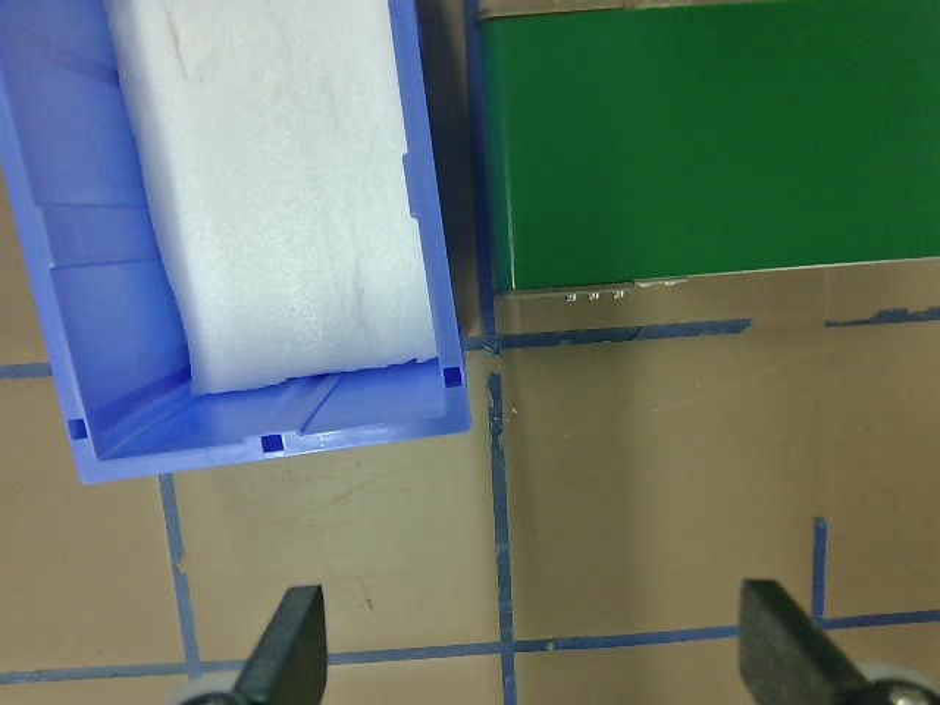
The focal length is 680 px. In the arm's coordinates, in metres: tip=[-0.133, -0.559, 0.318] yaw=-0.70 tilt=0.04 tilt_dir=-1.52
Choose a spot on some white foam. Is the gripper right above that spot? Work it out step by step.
White foam: pixel (266, 103)
Going straight down, the gripper lands at: (480, 369)
Offset right in the image ≈ -0.128 m
Offset up in the image ≈ 0.176 m
Image right, in the arm's axes = (cos(yaw), sin(yaw)) = (cos(-0.70), sin(-0.70)) = (0.765, -0.644)
Image up, in the arm's axes = (-sin(yaw), cos(yaw)) = (0.644, 0.765)
Move = offset right × image right + offset up × image up = -0.128 × (0.765, -0.644) + 0.176 × (0.644, 0.765) = (0.015, 0.217) m
New position = tip + move = (-0.133, -0.559) + (0.015, 0.217) = (-0.118, -0.342) m
Length of the move = √(0.015² + 0.217²) = 0.218 m
Lined up (within 0.02 m)? 0.218 ≥ 0.02, so no
